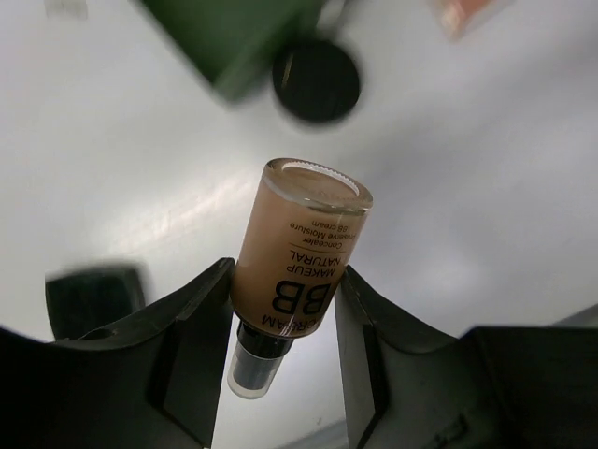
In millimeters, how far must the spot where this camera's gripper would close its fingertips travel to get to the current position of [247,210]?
143

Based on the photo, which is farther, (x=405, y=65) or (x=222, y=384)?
(x=222, y=384)

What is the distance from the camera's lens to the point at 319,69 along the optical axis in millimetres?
247

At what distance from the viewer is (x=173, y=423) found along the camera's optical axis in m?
0.079

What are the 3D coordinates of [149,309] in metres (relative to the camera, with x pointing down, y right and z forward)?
(0.021, -0.038, 0.093)

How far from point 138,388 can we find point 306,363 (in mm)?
256

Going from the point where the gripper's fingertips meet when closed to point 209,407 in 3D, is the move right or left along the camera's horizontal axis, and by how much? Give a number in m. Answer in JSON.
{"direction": "left", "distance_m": 0.021}

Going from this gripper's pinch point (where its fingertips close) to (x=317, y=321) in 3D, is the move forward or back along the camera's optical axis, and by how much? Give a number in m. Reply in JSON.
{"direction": "back", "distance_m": 0.019}

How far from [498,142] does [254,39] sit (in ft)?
0.658

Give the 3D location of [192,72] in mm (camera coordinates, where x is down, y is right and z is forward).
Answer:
(-115, -79, 271)

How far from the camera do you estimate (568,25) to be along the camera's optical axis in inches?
10.67

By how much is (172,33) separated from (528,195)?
0.298 m

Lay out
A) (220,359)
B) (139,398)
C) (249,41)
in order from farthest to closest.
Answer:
(249,41), (220,359), (139,398)

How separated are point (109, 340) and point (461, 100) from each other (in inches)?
11.32

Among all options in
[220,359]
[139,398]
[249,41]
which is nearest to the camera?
[139,398]

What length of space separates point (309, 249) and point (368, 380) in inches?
1.77

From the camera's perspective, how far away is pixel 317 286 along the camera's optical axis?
12.0 cm

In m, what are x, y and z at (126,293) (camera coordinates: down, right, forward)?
(0.049, -0.129, 0.273)

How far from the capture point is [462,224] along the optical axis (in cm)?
28.9

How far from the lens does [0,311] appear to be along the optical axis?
0.292 metres

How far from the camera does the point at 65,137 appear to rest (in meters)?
0.276

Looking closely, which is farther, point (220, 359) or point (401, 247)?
point (401, 247)

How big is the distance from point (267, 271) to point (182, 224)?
0.610ft

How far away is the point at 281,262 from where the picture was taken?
0.115m

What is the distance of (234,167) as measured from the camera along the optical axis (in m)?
0.281

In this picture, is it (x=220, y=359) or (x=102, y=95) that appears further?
(x=102, y=95)

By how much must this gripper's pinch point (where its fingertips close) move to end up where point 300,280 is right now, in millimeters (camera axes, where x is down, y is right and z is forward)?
(0, 7, -32)
